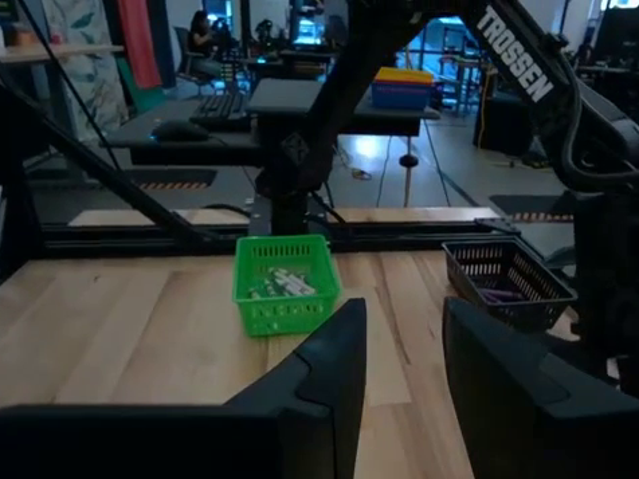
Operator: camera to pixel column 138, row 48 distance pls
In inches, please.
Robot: 203.0 in from the camera.
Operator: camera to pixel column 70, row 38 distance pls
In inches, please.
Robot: 163.4 in from the camera.
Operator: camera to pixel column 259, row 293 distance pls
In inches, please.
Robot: 21.9 in from the camera.
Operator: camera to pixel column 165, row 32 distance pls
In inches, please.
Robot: 205.6 in from the camera.
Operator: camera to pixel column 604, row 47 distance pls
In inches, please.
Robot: 152.7 in from the camera.
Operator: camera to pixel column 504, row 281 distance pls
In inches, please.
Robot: 23.5 in from the camera.
